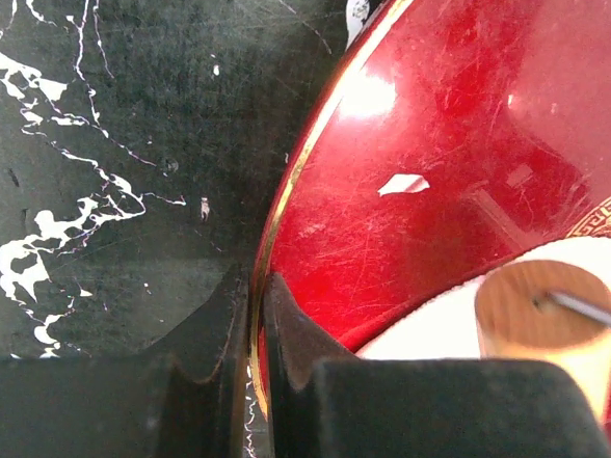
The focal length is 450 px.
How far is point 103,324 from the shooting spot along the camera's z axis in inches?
6.49

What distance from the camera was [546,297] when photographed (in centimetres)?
16.5

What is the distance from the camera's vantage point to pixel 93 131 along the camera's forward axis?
12.2 cm

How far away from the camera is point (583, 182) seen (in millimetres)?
156

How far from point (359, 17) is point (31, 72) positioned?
0.285ft

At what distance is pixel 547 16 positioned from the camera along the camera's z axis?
12.2 centimetres

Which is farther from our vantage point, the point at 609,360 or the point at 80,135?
the point at 609,360

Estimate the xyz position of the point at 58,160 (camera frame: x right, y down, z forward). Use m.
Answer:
(-0.072, -0.020, 0.125)

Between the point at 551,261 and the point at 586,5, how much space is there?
8.7 centimetres

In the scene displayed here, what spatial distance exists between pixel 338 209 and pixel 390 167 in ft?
0.065

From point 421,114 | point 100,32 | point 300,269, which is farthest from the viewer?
point 300,269

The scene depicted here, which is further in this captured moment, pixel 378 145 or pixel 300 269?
pixel 300 269

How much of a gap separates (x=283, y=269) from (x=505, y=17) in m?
0.095

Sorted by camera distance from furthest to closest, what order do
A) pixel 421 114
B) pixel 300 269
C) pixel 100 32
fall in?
pixel 300 269 → pixel 421 114 → pixel 100 32

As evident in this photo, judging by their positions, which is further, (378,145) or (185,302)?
(185,302)

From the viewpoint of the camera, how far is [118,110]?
120 millimetres

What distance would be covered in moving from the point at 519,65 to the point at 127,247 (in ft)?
0.428

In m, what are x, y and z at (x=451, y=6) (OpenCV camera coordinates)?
(0.036, -0.055, 0.114)

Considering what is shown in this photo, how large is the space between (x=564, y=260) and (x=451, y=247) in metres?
0.048

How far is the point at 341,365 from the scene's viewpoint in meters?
0.034

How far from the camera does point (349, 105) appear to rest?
0.122 m

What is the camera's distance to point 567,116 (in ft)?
0.461

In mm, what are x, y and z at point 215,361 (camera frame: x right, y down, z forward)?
(-15, 22, 73)
